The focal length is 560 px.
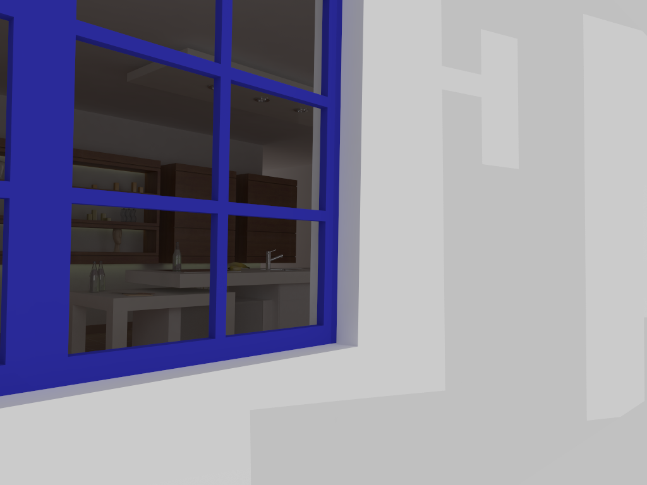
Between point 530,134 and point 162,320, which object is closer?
point 530,134

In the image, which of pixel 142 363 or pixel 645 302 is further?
pixel 645 302

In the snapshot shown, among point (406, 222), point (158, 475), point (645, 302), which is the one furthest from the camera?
point (645, 302)

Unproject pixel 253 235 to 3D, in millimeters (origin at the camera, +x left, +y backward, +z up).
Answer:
(939, -7539, 98)

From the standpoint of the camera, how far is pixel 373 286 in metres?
1.68

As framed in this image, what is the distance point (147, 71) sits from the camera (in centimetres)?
442

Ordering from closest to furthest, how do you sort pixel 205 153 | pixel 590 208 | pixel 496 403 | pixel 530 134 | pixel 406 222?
pixel 406 222 < pixel 496 403 < pixel 530 134 < pixel 590 208 < pixel 205 153

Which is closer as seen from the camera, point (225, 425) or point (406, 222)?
point (225, 425)

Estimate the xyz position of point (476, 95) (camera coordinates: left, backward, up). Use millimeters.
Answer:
(-582, -2129, 558)

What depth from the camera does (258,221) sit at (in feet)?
24.9

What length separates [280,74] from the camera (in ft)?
15.8

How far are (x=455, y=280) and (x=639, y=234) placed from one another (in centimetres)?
237

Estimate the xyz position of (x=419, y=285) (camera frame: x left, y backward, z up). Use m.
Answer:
(-0.32, -1.86, -0.14)

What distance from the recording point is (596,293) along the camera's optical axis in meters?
3.11

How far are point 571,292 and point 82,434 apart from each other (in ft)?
8.13

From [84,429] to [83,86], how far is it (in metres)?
4.96

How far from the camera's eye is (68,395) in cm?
104

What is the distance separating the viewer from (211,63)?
136 centimetres

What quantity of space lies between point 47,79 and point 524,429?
2.26m

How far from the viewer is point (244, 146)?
7.89 meters

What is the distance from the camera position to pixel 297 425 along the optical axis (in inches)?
57.1

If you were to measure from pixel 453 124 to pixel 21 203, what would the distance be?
4.78 feet

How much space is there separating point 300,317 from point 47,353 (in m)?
3.91
